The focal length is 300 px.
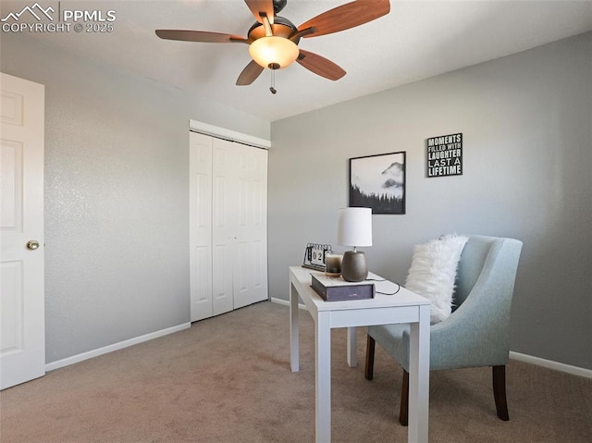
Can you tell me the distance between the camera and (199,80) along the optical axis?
8.98 feet

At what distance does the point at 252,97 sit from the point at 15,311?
2.62 metres

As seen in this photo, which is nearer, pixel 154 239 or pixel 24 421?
pixel 24 421

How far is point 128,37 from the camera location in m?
2.07

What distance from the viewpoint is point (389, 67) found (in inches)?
97.8

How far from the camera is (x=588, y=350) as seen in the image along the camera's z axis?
6.60 ft

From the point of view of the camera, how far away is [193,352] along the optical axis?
95.7 inches

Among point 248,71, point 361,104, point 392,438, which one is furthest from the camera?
point 361,104

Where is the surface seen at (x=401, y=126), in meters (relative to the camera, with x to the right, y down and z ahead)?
(1.01, -0.91, 2.84)

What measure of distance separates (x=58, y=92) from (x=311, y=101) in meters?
2.21

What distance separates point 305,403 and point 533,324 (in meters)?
1.81

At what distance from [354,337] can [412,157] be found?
170cm

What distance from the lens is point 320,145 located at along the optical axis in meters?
3.46

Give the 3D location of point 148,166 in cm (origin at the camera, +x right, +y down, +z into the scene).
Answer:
(-134, -50, 269)

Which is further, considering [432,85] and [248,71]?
[432,85]

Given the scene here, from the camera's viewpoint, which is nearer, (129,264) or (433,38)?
(433,38)

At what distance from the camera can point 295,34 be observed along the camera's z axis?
158cm

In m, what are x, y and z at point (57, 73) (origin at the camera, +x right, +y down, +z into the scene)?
(-1.74, -1.08, 2.17)

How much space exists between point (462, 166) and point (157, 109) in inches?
109

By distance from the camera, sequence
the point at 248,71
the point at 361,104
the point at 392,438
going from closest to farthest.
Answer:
the point at 392,438
the point at 248,71
the point at 361,104

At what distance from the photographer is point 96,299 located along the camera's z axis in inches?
93.6

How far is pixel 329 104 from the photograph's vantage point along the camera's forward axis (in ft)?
11.0

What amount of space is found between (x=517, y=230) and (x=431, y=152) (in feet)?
3.06
